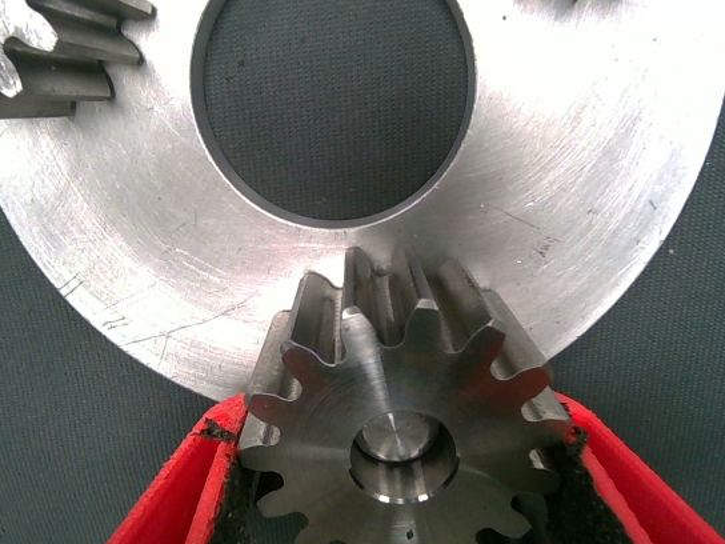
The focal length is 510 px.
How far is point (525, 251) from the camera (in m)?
0.101
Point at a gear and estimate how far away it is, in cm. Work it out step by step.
Position in the image: (404, 420)
Opposite edges: (250, 388), (547, 446)
Apparent span = √((547 - 250)² + (446 - 388)²) = 303 px
Physical span ≈ 4.4 cm
Distance from the camera = focal length × physical span / apparent span = 510 × 4.4 / 303 = 7.4 cm
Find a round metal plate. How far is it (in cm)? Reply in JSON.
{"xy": [564, 184], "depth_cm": 9.6}
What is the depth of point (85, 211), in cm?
9.9
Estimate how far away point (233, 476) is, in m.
0.072
